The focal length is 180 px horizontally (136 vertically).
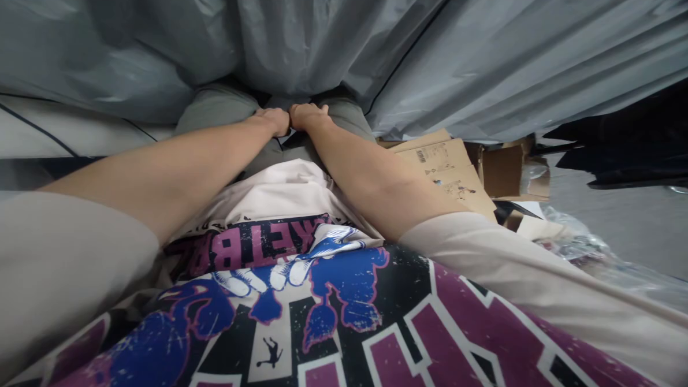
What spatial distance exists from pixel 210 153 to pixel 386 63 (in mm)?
399

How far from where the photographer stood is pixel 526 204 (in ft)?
4.33

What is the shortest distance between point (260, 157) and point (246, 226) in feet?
0.55

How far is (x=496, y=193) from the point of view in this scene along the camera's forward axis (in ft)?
3.21

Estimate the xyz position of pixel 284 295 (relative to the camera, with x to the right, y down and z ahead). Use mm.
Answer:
(-42, 94, 125)

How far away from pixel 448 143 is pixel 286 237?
812 millimetres

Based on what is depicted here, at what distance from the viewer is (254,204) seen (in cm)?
19.1

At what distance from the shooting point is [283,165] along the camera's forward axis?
0.23 m

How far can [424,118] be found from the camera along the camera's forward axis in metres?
0.60

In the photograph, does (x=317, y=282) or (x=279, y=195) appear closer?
(x=317, y=282)

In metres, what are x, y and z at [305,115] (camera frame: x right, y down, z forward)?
(-0.077, -0.208, 0.353)

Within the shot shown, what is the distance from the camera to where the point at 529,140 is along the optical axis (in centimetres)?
110.0

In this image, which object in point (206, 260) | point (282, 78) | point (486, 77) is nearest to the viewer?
point (206, 260)

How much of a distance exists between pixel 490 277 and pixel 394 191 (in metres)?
0.11

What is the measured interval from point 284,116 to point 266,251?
37.2 centimetres

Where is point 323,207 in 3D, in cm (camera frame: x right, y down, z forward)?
(-2.6, 2.2, 22.7)

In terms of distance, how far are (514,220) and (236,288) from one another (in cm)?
137.8

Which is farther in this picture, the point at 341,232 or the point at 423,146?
the point at 423,146

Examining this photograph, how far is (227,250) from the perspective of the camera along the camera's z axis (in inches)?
6.09

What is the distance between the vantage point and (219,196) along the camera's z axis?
216mm

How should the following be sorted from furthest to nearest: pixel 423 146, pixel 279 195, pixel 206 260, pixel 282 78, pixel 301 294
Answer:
pixel 423 146, pixel 282 78, pixel 279 195, pixel 206 260, pixel 301 294

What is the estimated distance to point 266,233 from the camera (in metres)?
0.18
